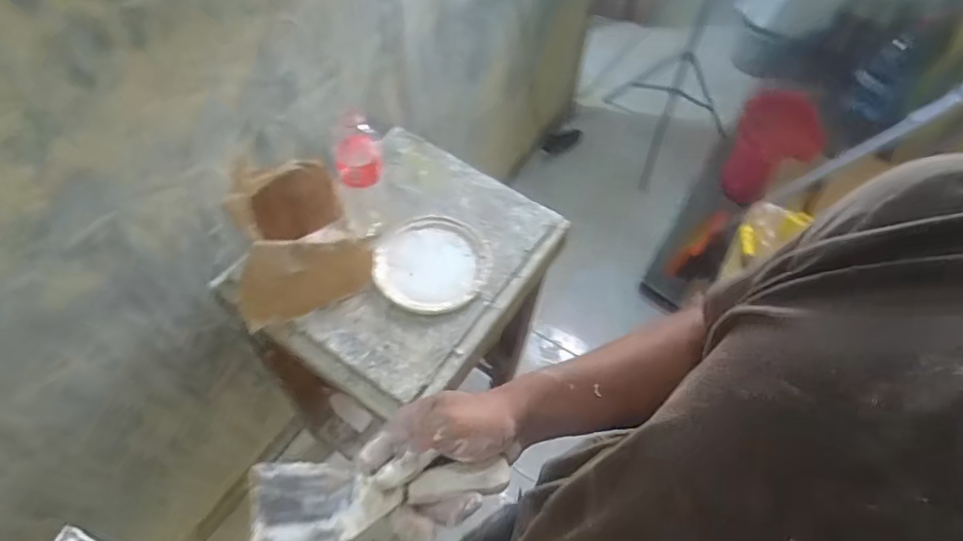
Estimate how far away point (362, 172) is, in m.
0.751
